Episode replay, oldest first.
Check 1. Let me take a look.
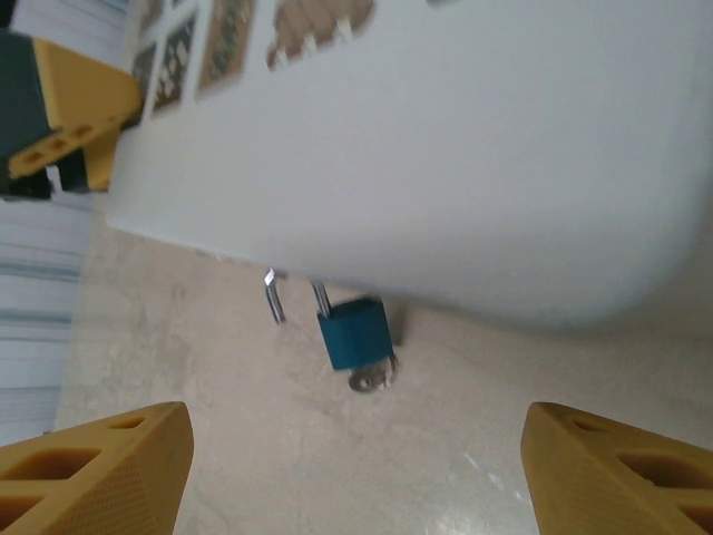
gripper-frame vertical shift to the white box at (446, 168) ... 5.7 centimetres up
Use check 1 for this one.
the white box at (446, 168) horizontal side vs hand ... Right
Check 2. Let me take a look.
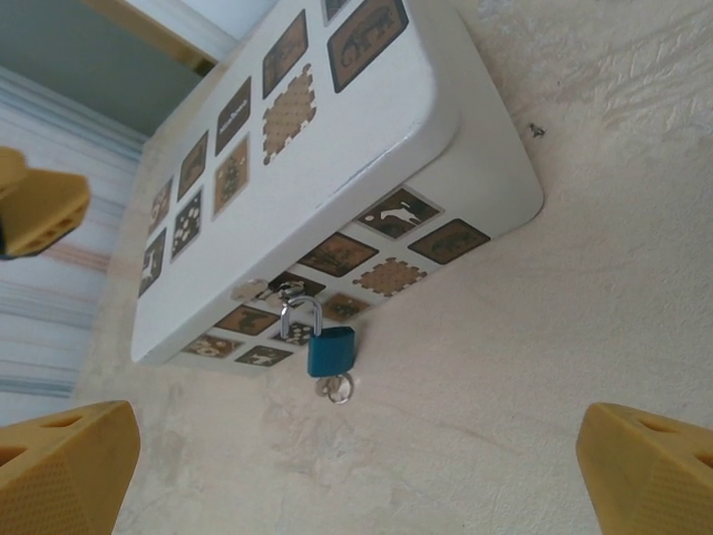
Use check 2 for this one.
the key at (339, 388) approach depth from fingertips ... 12.2 centimetres
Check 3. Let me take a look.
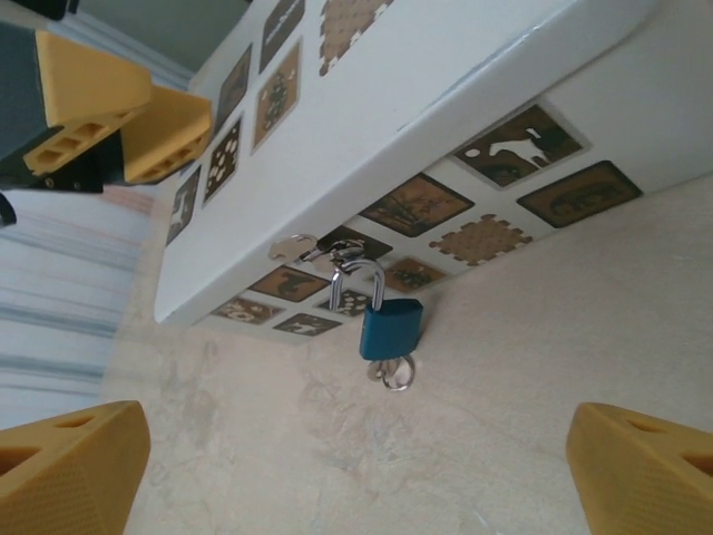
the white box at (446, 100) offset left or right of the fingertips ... 1.9 centimetres right
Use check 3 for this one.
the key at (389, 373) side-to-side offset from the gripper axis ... 1.5 centimetres right
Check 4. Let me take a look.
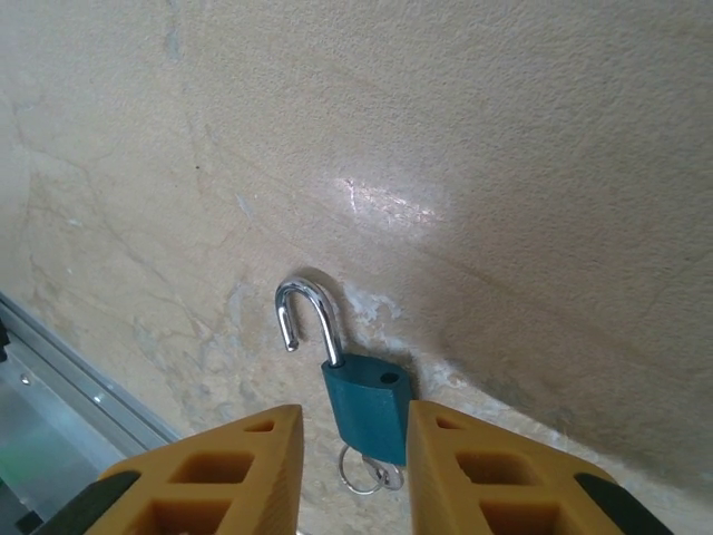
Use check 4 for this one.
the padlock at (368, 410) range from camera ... 11.0 centimetres
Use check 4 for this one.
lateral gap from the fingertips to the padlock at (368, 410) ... 0.3 centimetres right
